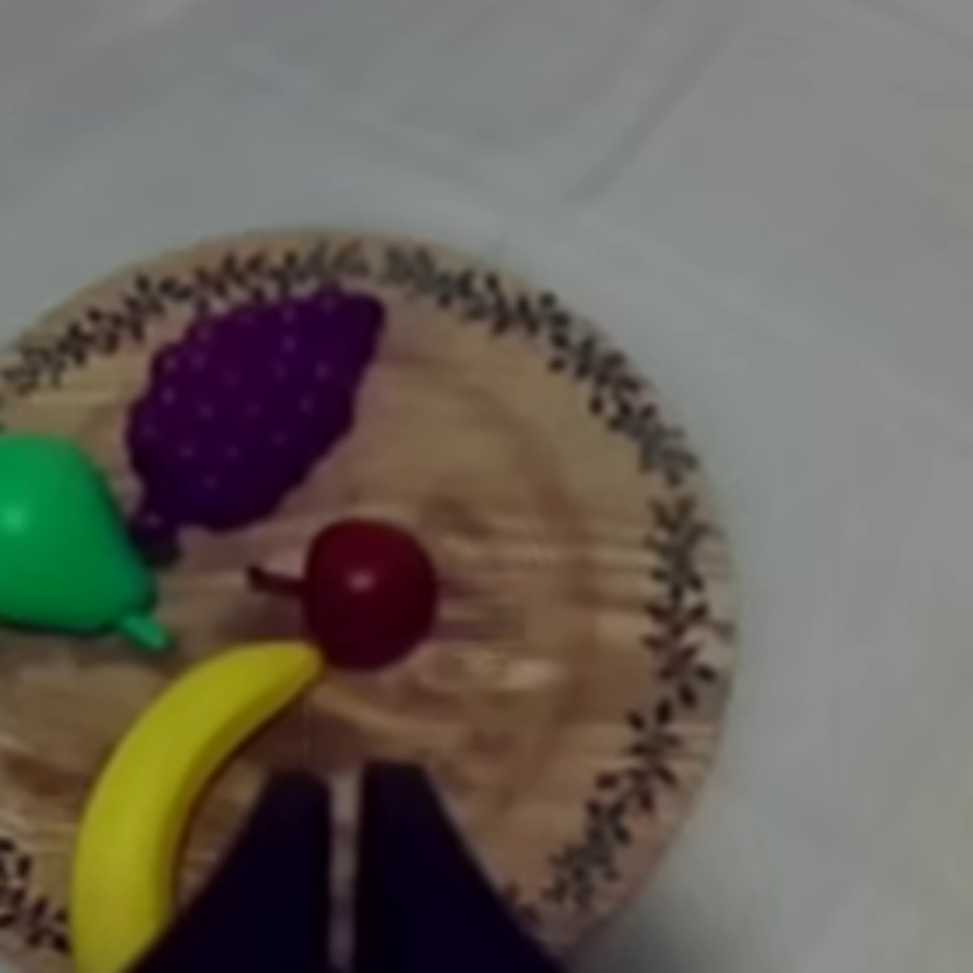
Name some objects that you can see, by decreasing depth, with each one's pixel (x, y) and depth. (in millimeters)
- purple toy grapes: [232, 414]; 450 mm
- red toy cherry: [365, 589]; 432 mm

